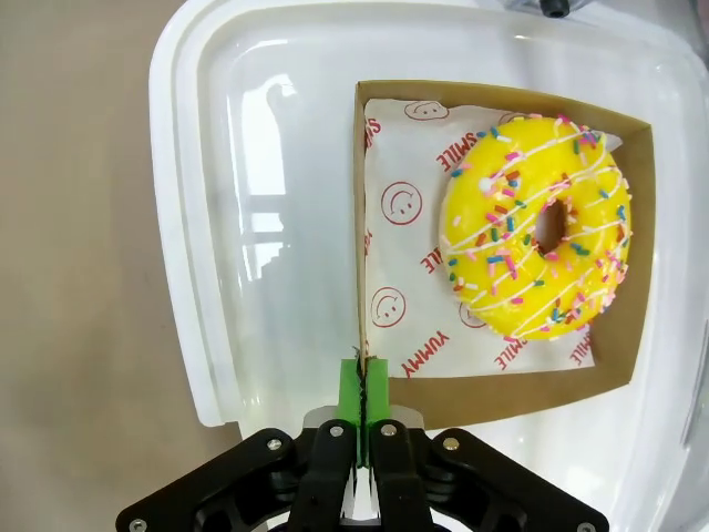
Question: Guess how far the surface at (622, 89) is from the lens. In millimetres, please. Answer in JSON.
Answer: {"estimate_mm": 165}

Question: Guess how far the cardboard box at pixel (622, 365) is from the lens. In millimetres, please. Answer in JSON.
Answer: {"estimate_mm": 168}

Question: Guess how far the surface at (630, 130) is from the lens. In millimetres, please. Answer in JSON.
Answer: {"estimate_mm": 148}

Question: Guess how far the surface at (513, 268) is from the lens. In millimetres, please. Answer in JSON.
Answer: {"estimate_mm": 137}

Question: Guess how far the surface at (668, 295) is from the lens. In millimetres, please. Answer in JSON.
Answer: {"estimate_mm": 193}

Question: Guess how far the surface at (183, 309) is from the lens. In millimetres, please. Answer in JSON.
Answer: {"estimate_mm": 135}

